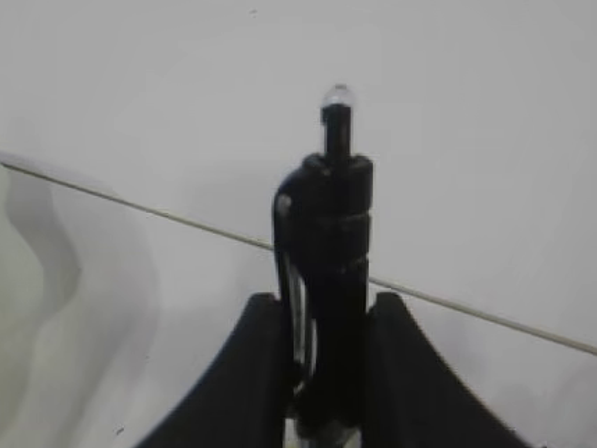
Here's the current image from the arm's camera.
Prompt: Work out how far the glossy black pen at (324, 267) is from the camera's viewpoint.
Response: around 10 centimetres

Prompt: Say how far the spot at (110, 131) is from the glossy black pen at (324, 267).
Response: around 34 centimetres

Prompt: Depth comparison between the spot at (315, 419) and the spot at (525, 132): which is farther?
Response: the spot at (525, 132)

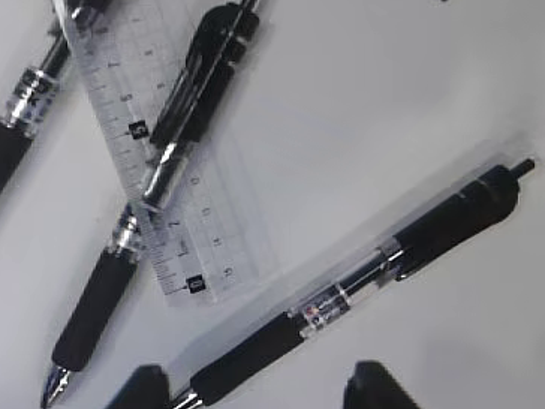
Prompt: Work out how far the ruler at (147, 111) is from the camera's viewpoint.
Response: around 22 centimetres

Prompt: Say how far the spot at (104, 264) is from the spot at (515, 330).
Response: around 14 centimetres

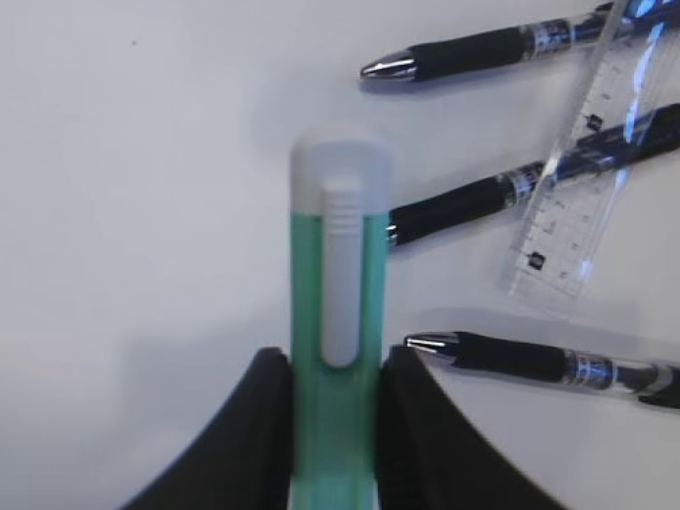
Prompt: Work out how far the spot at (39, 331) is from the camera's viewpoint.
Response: around 18 centimetres

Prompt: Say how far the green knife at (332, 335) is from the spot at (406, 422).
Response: around 2 centimetres

